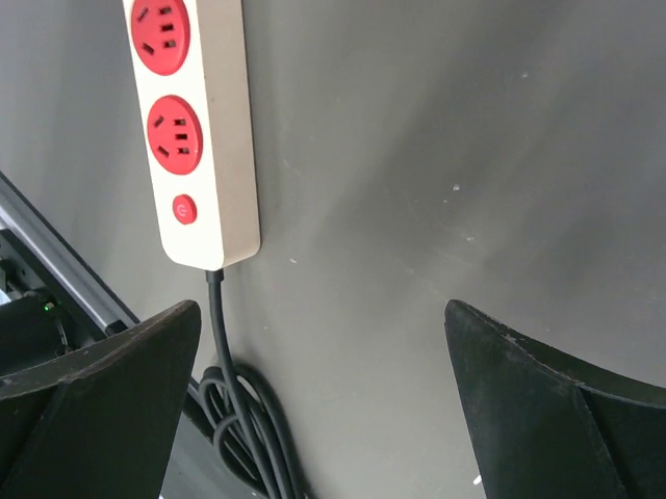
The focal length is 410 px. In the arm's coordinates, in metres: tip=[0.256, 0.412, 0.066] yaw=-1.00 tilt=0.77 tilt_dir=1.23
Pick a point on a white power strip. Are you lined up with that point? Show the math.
White power strip: at (188, 42)
Spot straight below the gripper: (378, 269)
Offset right in the image ≈ -0.077 m
Offset up in the image ≈ 0.098 m
Image right, in the arm's axes = (cos(yaw), sin(yaw)) = (cos(-1.00), sin(-1.00)) = (0.540, -0.841)
Image up, in the arm's axes = (-sin(yaw), cos(yaw)) = (0.841, 0.540)
Move = offset right × image right + offset up × image up = -0.077 × (0.540, -0.841) + 0.098 × (0.841, 0.540) = (0.041, 0.118) m
New position = tip + move = (0.256, 0.412) + (0.041, 0.118) = (0.297, 0.530) m
Distance to move = √(0.041² + 0.118²) = 0.125 m
Lined up (within 0.02 m)? 0.125 ≥ 0.02, so no
